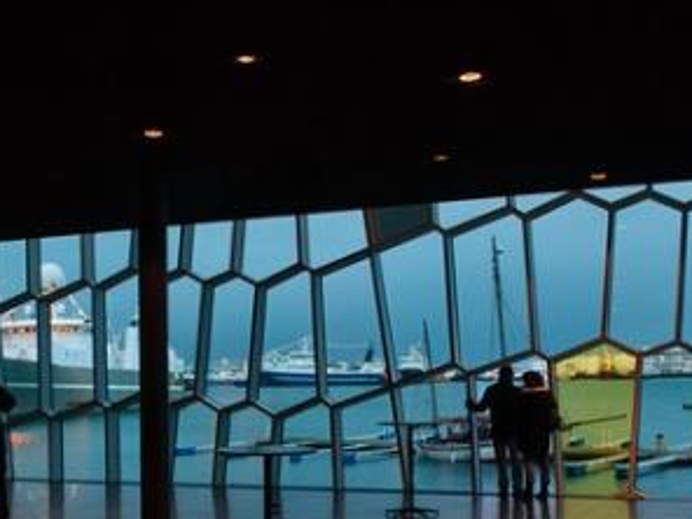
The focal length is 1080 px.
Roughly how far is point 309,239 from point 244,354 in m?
1.44

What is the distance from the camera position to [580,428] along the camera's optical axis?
9.93 m

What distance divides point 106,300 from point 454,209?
414 centimetres

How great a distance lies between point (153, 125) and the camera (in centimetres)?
628

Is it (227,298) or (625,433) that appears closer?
(625,433)

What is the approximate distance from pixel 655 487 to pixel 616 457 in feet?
1.62

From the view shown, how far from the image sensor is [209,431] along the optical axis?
37.8ft

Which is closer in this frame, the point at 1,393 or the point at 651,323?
the point at 1,393

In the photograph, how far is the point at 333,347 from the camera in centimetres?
1129

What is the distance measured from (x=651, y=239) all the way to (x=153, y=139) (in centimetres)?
539

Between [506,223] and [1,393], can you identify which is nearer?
[1,393]

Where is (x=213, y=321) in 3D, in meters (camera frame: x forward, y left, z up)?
(11.74, 1.44, -0.68)

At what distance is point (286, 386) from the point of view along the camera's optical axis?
1149 cm

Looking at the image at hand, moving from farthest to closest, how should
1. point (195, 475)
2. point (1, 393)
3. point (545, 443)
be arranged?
point (195, 475) → point (545, 443) → point (1, 393)

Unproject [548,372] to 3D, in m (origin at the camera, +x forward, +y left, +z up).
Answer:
(10.26, -1.91, -1.08)

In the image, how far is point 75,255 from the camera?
12460 mm

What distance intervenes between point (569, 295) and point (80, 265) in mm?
5601

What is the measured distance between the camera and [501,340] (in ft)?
34.5

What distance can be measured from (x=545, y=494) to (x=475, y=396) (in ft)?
4.75

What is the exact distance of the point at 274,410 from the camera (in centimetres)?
1142

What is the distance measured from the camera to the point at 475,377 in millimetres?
10517

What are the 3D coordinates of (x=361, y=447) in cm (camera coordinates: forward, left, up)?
(998, -14, -176)

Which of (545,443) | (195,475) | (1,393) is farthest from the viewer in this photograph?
(195,475)
